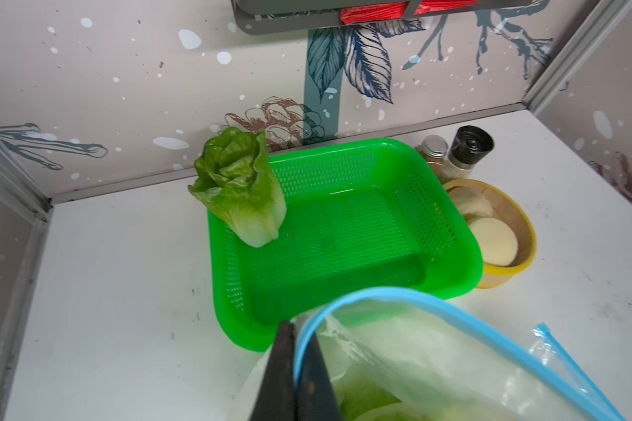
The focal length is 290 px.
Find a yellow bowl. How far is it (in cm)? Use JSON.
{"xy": [522, 228], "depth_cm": 47.8}
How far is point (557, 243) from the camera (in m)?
0.531
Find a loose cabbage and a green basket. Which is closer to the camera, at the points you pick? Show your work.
Loose cabbage: pixel (241, 192), depth ≈ 38.0 cm
Green basket: pixel (348, 236), depth ≈ 51.7 cm
Compare the depths: 38.0 < 51.7
Closer to the camera: loose cabbage
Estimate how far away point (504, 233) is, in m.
0.439
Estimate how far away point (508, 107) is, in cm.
79.6
